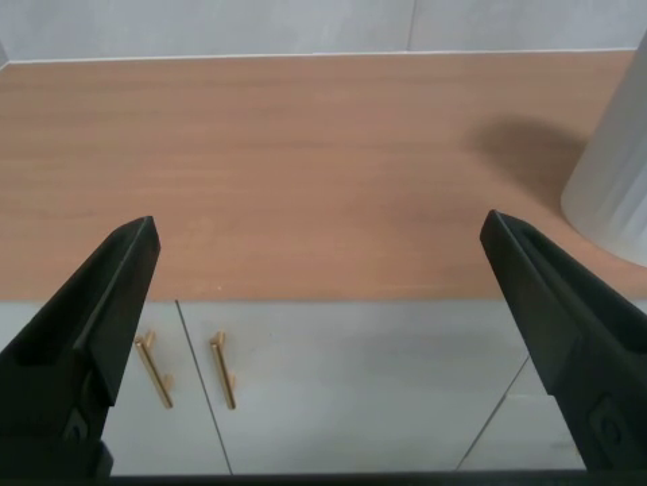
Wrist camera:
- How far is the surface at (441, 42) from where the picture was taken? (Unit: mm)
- It's 865 millimeters away.
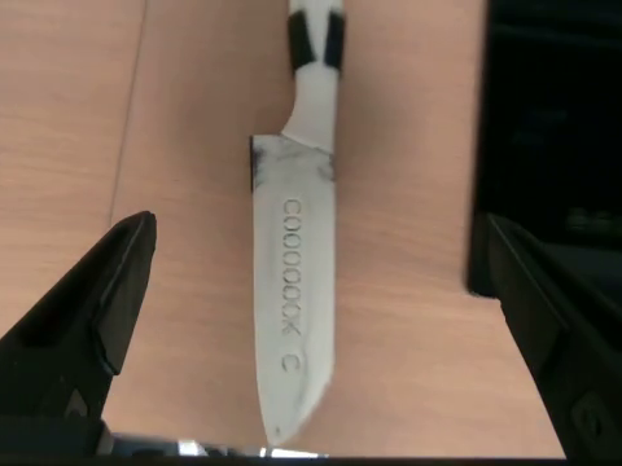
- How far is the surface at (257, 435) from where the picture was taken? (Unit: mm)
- It's 229 millimeters away.
